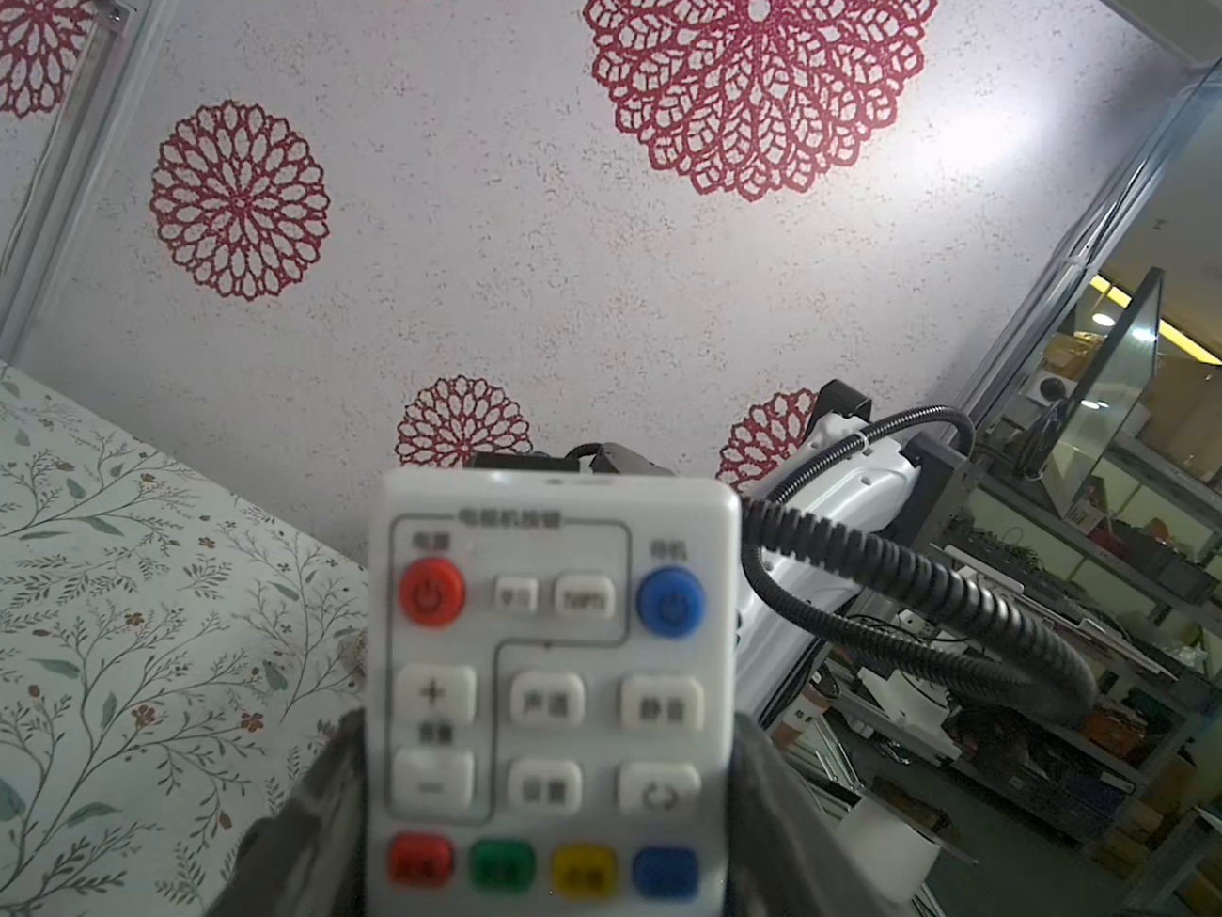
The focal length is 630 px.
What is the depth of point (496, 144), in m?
0.72
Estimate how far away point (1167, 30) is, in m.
0.67
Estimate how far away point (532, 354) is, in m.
0.77
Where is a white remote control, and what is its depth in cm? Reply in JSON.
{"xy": [549, 695], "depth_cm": 8.0}
